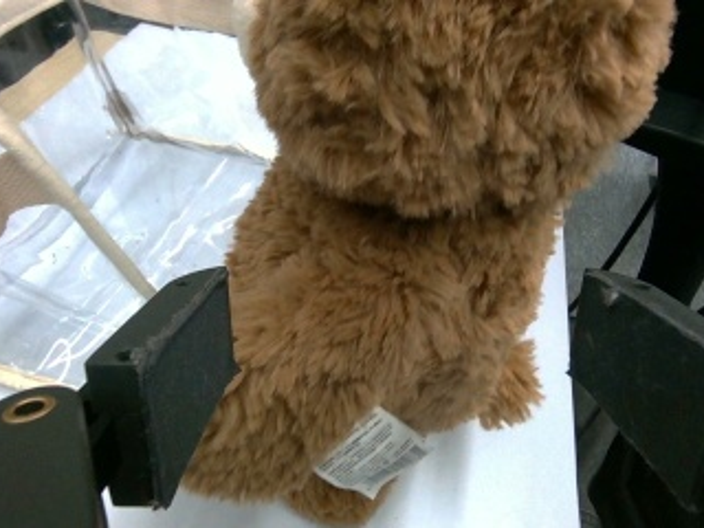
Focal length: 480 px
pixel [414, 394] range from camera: 6 inches
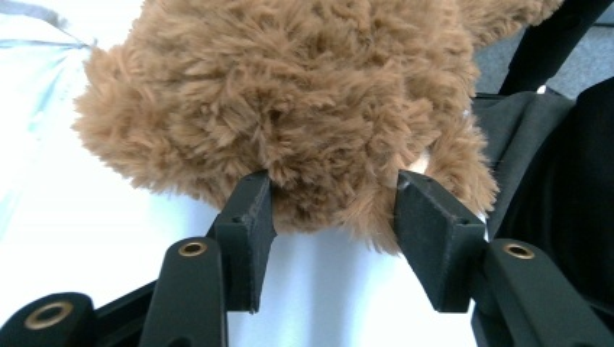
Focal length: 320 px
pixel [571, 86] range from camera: 41 inches
